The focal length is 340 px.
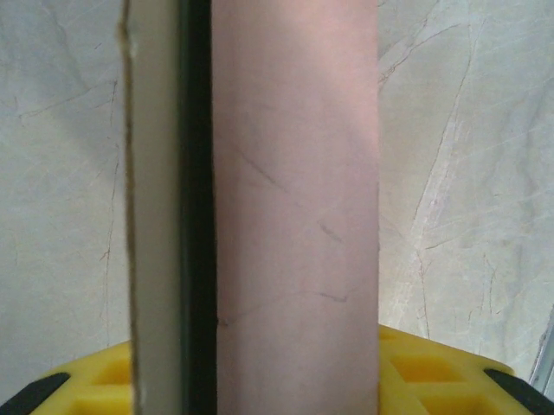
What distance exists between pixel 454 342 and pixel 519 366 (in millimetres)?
40

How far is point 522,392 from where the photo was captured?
5.7 cm

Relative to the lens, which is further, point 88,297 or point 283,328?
point 88,297

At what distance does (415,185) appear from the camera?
0.631ft

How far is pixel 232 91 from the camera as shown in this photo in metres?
0.059

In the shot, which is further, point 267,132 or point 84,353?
point 84,353

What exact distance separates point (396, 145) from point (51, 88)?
19.9 cm

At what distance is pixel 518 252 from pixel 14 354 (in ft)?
0.974

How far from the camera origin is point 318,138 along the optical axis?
6.0 cm

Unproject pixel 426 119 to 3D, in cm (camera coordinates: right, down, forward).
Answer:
(8.7, -5.0, 19.2)

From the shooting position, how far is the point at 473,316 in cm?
19.3

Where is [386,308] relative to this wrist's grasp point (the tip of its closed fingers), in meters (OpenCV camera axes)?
(0.065, 0.022, 0.101)

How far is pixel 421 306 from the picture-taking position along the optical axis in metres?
0.193

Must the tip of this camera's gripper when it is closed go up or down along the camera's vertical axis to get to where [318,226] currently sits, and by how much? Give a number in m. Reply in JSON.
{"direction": "up", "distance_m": 0.032}

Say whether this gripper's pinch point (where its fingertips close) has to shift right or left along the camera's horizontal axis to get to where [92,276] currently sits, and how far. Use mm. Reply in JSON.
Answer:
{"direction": "left", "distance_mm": 104}

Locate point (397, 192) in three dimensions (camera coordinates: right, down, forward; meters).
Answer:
(0.071, -0.009, 0.192)

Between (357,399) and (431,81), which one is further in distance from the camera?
(431,81)

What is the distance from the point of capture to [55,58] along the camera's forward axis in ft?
0.629

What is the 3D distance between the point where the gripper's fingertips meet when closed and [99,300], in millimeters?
144

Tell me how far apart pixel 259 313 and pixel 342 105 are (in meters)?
0.040

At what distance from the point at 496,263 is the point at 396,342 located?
0.155 meters

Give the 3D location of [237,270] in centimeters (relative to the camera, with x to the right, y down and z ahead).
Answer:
(-0.6, 1.1, 6.1)

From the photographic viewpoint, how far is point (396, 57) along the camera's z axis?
0.191 meters

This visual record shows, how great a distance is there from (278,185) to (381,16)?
7.00 inches

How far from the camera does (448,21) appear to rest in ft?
0.625
